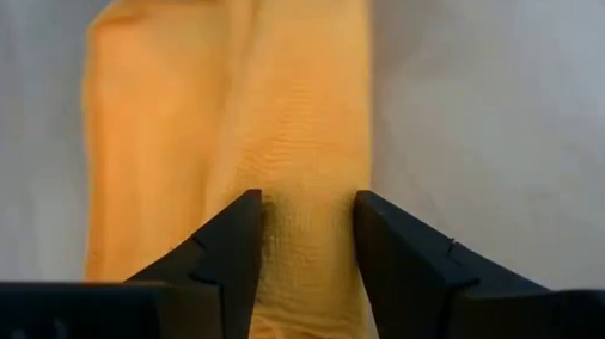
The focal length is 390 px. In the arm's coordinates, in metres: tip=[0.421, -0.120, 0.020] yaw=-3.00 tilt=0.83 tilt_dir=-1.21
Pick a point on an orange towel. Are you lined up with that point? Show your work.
Orange towel: at (194, 137)
Where the gripper would land if it went straight down: (311, 210)
Error right in the image ≈ -0.047 m
Error up in the image ≈ 0.037 m
Image right, in the arm's axes = (cos(yaw), sin(yaw)) = (cos(-3.00), sin(-3.00)) = (-0.990, -0.141)
Image up, in the arm's axes = (-sin(yaw), cos(yaw)) = (0.141, -0.990)
Move = error right × image right + error up × image up = -0.047 × (-0.990, -0.141) + 0.037 × (0.141, -0.990) = (0.052, -0.030) m
New position = tip + move = (0.421, -0.120) + (0.052, -0.030) = (0.473, -0.150) m
Distance to move = √(0.052² + (-0.030)²) = 0.060 m
Lined up (within 0.02 m)? 0.060 ≥ 0.02, so no
